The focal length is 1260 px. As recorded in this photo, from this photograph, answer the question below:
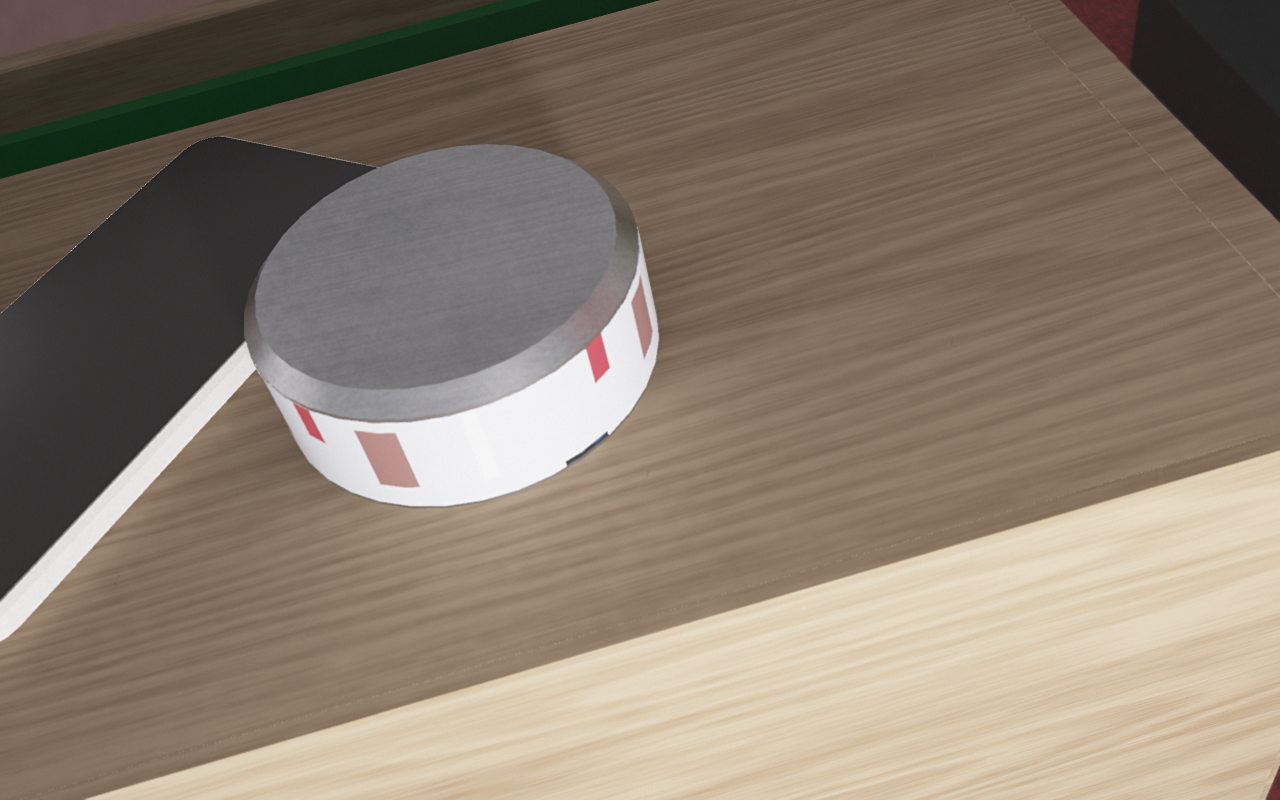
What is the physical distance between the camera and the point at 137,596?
0.258m

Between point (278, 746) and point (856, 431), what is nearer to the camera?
point (278, 746)

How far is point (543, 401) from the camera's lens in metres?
0.242

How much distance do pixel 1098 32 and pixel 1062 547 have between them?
299.7 cm

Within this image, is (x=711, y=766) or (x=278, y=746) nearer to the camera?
(x=278, y=746)

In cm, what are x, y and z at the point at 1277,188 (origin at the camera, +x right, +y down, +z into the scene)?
(113.1, -37.5, 223.6)

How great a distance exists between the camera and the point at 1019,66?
0.334 metres

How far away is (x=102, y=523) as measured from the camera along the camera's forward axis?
26.9 cm

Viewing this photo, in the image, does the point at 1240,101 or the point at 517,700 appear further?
the point at 1240,101

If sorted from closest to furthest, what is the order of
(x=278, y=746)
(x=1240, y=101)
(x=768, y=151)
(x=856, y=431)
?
(x=278, y=746)
(x=856, y=431)
(x=768, y=151)
(x=1240, y=101)

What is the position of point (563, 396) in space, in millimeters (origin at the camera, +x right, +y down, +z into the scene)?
(-15, -1, 245)

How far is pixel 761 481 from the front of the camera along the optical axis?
0.827 feet

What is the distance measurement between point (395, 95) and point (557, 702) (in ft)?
0.685

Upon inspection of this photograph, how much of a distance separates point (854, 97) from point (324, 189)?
0.143 metres

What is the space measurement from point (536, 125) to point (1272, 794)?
1694 mm

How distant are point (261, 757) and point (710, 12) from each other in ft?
0.824

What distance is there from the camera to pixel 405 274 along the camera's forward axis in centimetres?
26.0

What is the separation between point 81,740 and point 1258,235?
0.863ft

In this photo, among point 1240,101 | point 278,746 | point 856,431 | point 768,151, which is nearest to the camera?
point 278,746

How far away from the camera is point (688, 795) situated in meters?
0.278

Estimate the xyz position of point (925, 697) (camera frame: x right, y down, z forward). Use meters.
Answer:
(0.061, 0.064, 0.271)

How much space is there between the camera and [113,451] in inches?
10.91

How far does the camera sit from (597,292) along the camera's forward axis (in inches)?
9.72
